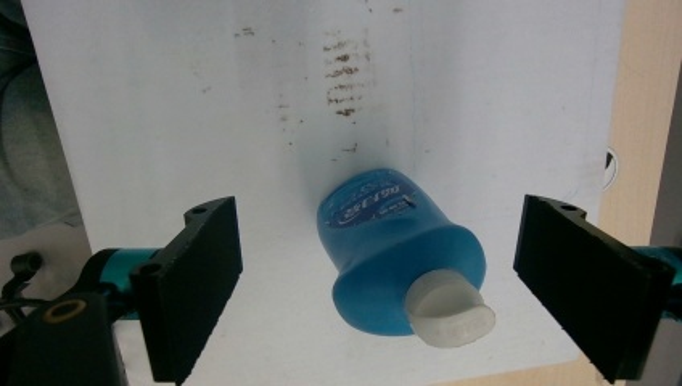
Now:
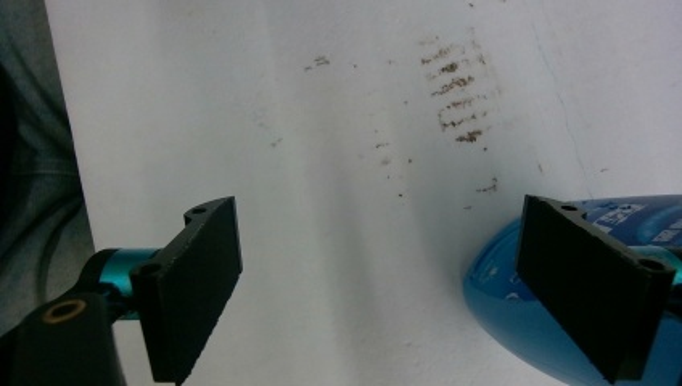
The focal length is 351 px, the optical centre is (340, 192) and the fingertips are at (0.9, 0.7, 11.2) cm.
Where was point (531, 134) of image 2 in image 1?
[387, 118]
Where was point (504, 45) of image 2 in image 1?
[386, 49]
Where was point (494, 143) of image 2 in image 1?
[361, 120]
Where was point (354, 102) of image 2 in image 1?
[268, 70]
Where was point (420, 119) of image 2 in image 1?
[314, 93]
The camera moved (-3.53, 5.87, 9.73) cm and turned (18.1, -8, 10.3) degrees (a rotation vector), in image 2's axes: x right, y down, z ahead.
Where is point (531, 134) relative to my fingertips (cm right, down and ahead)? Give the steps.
Same point in image 1: (387, 118)
Lens distortion: small
Without the rotation = (387, 118) rotated by (-18.1, 8, -10.3) degrees = (433, 217)
Disparity in x = 433 - 531 = -98 px
Pixels from centre = 433 - 340 = 93 px
Depth = (focal length * move right - pixels from centre * move ahead) / disparity = (351 * (-3.53) - 93 * 9.73) / (-98) = (-1239.03 - 904.89) / (-98) = -2143.92 / (-98) = 21.9 cm
Right of the camera = (x - centre x) * depth / focal length = (531 - 340) * 21.9 / 351 = 11.9 cm
Down from the camera = (y - centre y) * depth / focal length = (134 - 192) * 21.9 / 351 = -3.6 cm
From the fingertips = (right, down, depth) - fingertips = (11.9, -3.6, 21.9) - (0.9, 0.7, 11.2) = (11.0, -4.3, 10.7) cm
If I closed now, would that point be between the fingertips? no
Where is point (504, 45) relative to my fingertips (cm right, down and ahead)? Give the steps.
Same point in image 1: (386, 49)
Lens distortion: small
Without the rotation = (386, 49) rotated by (-18.1, 8, -10.3) degrees = (416, 155)
Disparity in y = 155 - 45 = 110 px
Pixels from centre = 155 - 192 = -37 px
Depth = (focal length * move down - pixels from centre * move ahead) / disparity = (351 * 5.87 - (-37) * 9.73) / 110 = (2060.37 - (-360.01)) / 110 = 2420.38 / 110 = 22.0 cm
Right of the camera = (x - centre x) * depth / focal length = (504 - 340) * 22.0 / 351 = 10.3 cm
Down from the camera = (y - centre y) * depth / focal length = (45 - 192) * 22.0 / 351 = -9.2 cm
From the fingertips = (right, down, depth) - fingertips = (10.3, -9.2, 22.0) - (0.9, 0.7, 11.2) = (9.4, -9.9, 10.8) cm
If I closed now, would that point be between the fingertips? no
